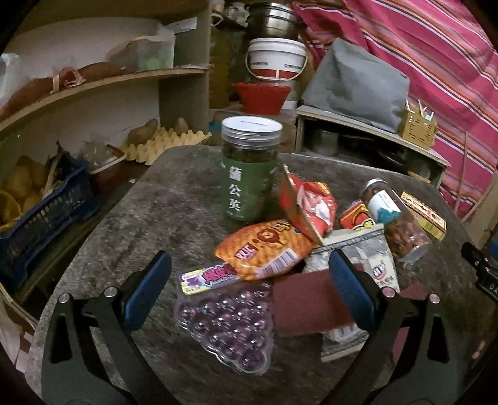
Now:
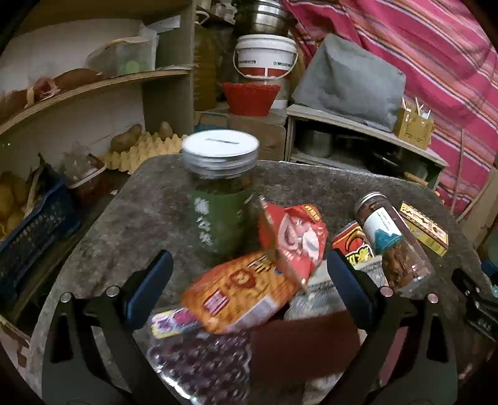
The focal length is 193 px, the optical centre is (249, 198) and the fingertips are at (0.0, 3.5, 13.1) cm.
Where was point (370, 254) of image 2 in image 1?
[373, 225]
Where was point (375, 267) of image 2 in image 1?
[378, 234]
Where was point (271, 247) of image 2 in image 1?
[292, 208]
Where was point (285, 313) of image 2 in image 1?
[303, 269]
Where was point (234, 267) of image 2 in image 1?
[260, 228]
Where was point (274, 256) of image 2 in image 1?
[295, 214]
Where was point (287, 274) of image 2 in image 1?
[306, 230]
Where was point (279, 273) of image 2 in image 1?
[298, 233]
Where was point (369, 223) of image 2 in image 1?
[372, 203]
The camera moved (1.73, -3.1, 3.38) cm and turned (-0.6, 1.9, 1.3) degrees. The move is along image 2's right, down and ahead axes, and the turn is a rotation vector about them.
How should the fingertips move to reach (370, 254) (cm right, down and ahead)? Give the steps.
Same point in image 1: (373, 225)
Lens distortion: too large to triangulate
Estimated depth: about 17.0 cm
Right of the camera: about 13.0 cm
Down from the camera: about 6.1 cm
From the fingertips = (right, down, depth) - fingertips = (13.0, 6.1, 17.0) - (0.0, 3.5, 13.1) = (13.0, 2.6, 3.9) cm
Between the fingers? no
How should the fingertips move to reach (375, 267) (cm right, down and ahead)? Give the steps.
Same point in image 1: (378, 234)
Lens distortion: too large to triangulate
Estimated depth: about 14.3 cm
Right of the camera: about 11.8 cm
Down from the camera: about 6.5 cm
From the fingertips = (right, down, depth) - fingertips = (11.8, 6.5, 14.3) - (0.0, 3.5, 13.1) = (11.8, 3.0, 1.2) cm
Between the fingers? no
